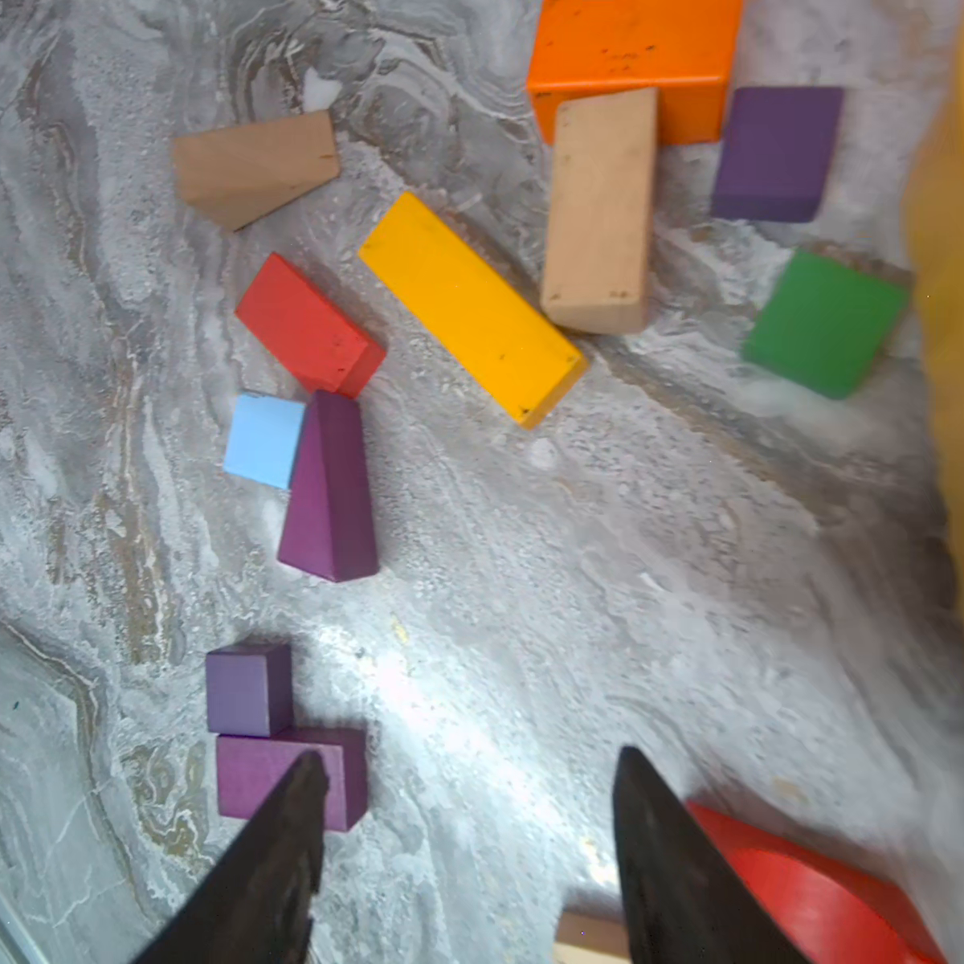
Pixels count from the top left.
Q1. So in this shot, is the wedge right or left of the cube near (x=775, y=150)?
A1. Left.

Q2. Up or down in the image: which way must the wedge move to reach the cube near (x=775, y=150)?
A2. Up.

